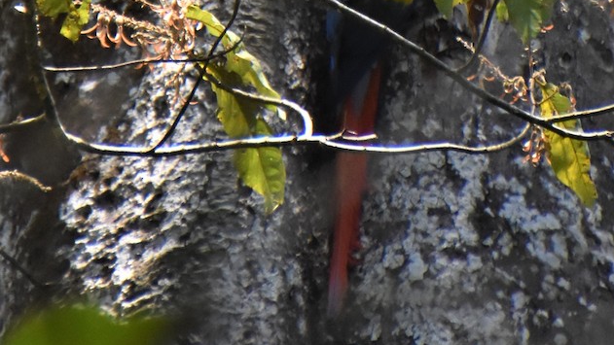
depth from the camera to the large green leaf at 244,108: 3.17m
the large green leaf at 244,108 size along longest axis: 0.34m
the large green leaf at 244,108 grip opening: 0.10m
